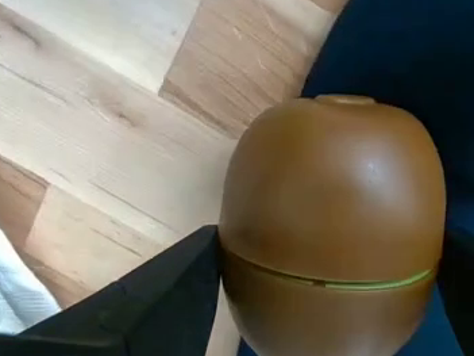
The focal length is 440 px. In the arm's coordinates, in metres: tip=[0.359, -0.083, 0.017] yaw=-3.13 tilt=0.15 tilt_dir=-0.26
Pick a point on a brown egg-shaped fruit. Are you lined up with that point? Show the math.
Brown egg-shaped fruit: pixel (335, 241)
Where the gripper would land: (332, 242)
Gap right in the picture: about 0.001 m
Gap up in the picture: about 0.012 m
Picture right, in the arm's axes = (cos(yaw), sin(yaw)) = (cos(-3.13), sin(-3.13)) = (-1.000, -0.012)
Picture up, in the arm's axes = (-sin(yaw), cos(yaw)) = (0.012, -1.000)
Move = gap right * picture right + gap up * picture up = 0.001 * (-1.000, -0.012) + 0.012 * (0.012, -1.000) = (-0.001, -0.012) m
New position = tip + move = (0.359, -0.083) + (-0.001, -0.012) = (0.358, -0.095) m
Length of the move = sqrt((-0.001)^2 + (-0.012)^2) = 0.012 m
Lined up (within 0.02 m)? 0.012 < 0.02, so yes
